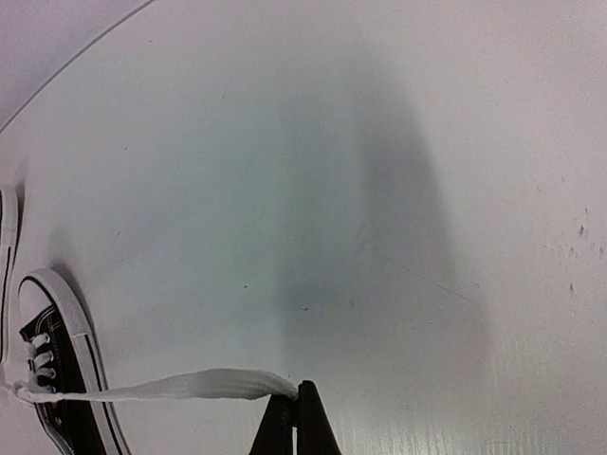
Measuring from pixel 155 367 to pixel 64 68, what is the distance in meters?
0.504

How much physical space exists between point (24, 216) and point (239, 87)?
35.2 centimetres

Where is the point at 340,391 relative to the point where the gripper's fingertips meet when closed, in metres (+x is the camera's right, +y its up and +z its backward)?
(0.023, -0.041, -0.074)

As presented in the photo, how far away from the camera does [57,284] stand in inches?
9.24

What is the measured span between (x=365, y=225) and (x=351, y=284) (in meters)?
0.035

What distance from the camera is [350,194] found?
0.628 ft

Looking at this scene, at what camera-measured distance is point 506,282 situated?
0.492 ft

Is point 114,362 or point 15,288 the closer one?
point 114,362

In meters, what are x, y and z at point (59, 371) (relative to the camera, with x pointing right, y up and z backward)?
(-0.202, -0.122, -0.209)

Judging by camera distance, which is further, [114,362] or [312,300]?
[114,362]

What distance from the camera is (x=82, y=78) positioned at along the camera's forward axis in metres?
0.358

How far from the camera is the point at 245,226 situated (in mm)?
211

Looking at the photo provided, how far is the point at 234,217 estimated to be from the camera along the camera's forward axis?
216mm

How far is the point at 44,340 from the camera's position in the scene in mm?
214

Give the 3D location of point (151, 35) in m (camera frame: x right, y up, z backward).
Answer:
(-0.172, 0.228, -0.315)

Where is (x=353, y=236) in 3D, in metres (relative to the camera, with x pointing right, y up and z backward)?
(0.032, -0.005, -0.185)

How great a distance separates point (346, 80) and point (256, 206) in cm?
10.7

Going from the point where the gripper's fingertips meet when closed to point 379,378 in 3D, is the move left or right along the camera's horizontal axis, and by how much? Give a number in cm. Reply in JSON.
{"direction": "right", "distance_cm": 4.3}

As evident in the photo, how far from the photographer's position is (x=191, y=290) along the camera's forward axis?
21.5 centimetres

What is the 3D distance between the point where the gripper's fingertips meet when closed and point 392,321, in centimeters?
8.9

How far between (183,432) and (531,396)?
0.742ft

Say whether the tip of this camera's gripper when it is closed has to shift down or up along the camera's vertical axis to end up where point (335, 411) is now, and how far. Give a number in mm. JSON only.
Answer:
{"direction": "down", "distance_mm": 54}

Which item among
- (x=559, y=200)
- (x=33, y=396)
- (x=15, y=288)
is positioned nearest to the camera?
(x=559, y=200)

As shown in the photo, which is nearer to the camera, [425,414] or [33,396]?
[425,414]

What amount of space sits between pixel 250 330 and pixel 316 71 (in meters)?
0.184

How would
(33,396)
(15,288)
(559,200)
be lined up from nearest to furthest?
1. (559,200)
2. (33,396)
3. (15,288)

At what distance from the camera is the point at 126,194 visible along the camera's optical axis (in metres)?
0.260
